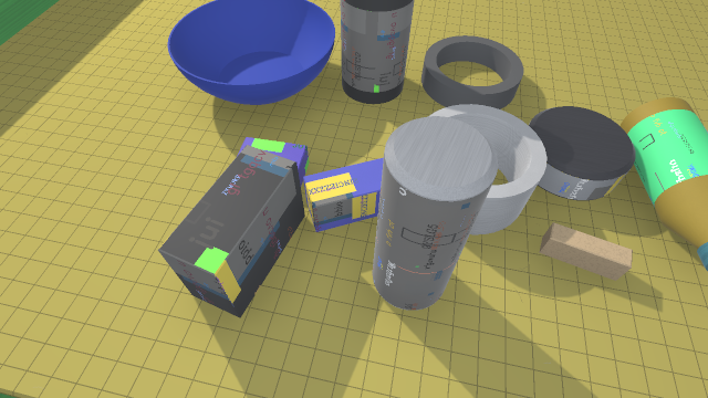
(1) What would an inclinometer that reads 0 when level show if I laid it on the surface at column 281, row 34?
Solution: about 46 deg
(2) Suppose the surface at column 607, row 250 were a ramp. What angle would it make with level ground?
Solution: about 0 deg
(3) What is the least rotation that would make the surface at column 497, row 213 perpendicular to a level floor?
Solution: about 0 deg
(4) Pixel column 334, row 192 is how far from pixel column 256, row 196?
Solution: about 63 mm
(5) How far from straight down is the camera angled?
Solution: about 37 deg
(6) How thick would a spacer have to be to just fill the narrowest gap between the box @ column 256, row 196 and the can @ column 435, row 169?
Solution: about 67 mm
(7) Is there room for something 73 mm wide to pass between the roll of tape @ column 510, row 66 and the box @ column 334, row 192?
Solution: yes
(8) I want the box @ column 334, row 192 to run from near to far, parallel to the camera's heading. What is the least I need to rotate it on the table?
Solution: about 71 deg
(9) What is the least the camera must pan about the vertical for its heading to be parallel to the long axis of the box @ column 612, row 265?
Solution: about 66 deg
